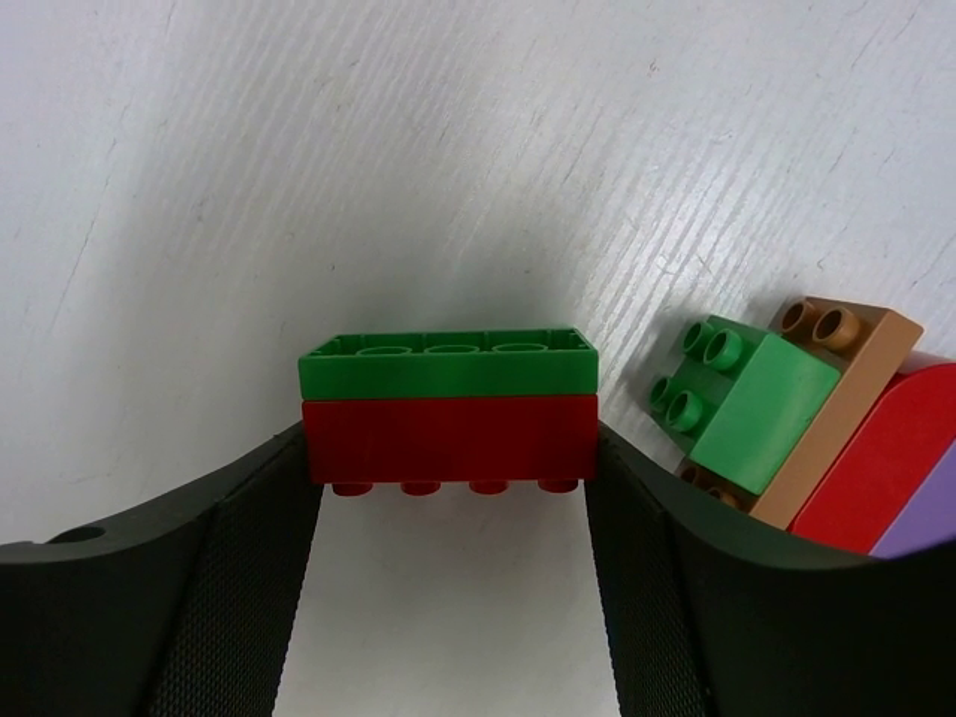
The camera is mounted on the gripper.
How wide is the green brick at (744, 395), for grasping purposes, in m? 0.031 metres wide.
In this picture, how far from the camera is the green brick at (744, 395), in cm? That's 12.3 centimetres.
